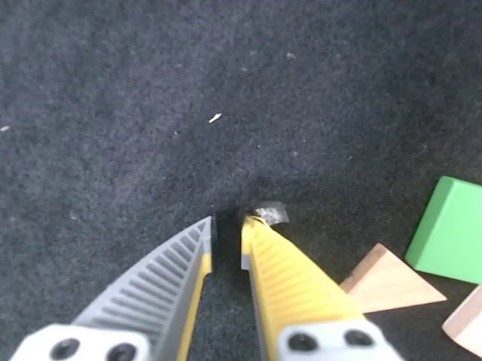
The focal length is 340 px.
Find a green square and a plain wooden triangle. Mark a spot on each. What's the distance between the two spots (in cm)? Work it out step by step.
Green square: pixel (450, 229), depth ≈ 12.2 cm
Plain wooden triangle: pixel (388, 279), depth ≈ 12.7 cm
Difference across the image ≈ 2.8 cm
Depth difference = 12.7 - 12.2 = 0.5 cm
Total distance = sqrt(difference across the image^2 + depth difference^2) = sqrt(2.8^2 + 0.5^2) = 2.8 cm
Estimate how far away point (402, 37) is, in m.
0.111
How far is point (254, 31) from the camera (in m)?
0.108
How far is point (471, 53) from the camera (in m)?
0.114
